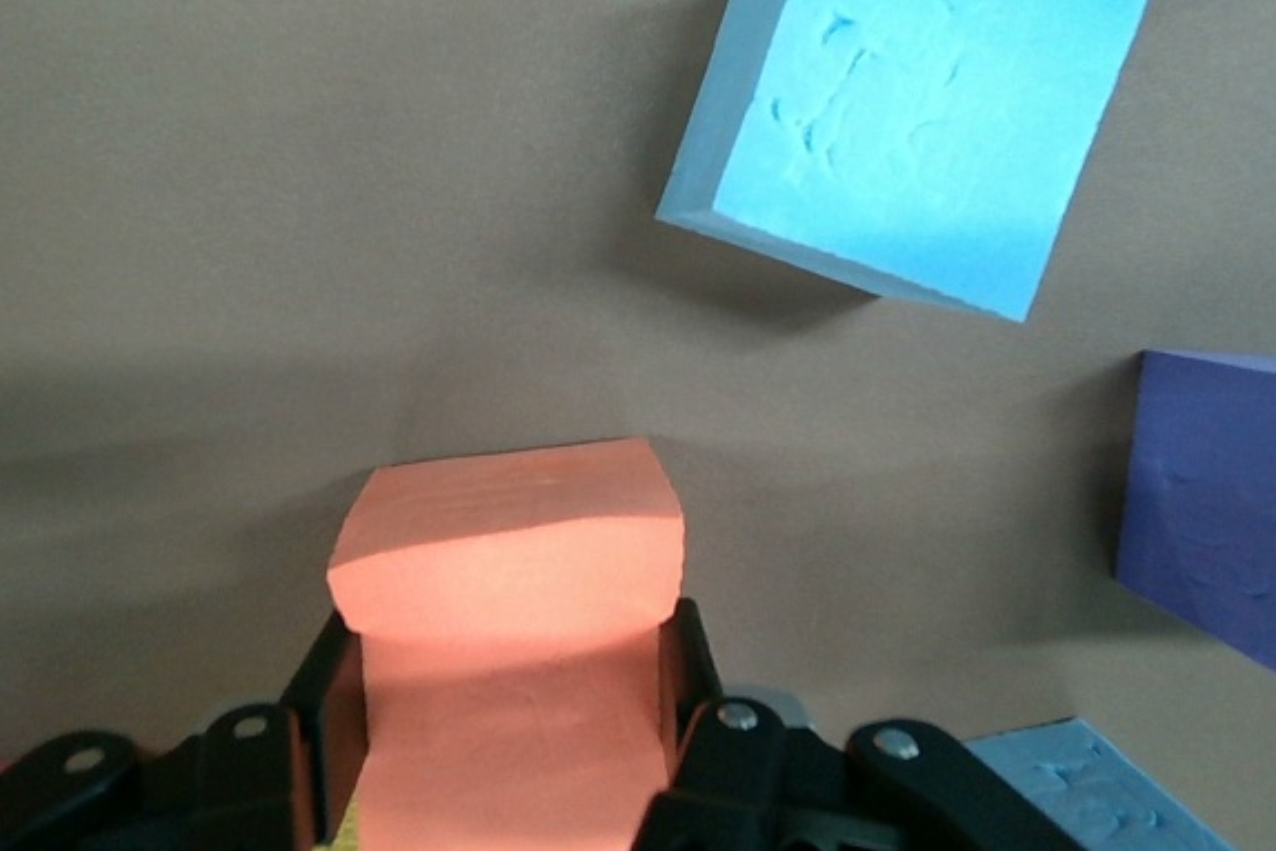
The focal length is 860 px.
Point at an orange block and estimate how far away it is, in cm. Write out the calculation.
Location: (505, 587)
Opposite edges: (365, 647), (656, 647)
Size in the image = 656 − 365 = 291 px
Actual size ≈ 4.8 cm
Depth = focal length × actual size / size in the image = 860 × 4.8 / 291 = 14.2 cm
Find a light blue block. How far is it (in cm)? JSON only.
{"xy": [1059, 765], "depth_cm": 20.4}
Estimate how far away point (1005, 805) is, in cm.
9.5
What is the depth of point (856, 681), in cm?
21.5
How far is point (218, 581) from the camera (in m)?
0.204
